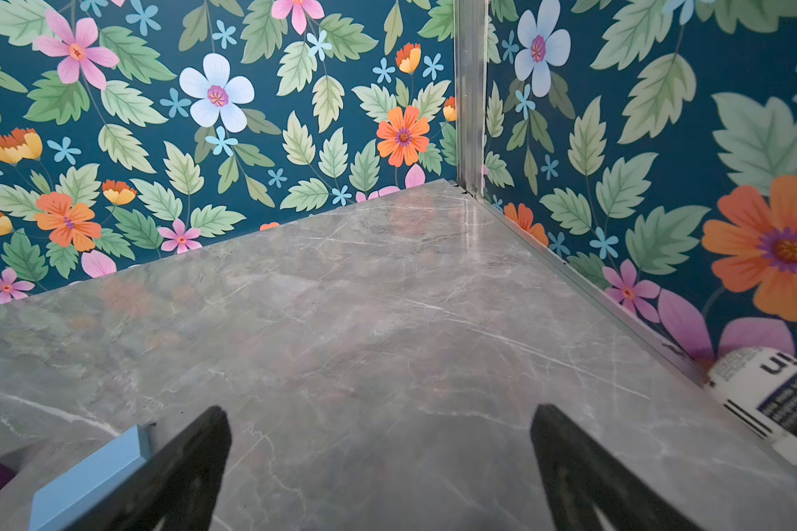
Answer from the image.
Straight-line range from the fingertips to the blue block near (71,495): 240 mm.
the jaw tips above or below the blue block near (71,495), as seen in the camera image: Above.
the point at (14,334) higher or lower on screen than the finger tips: Higher.
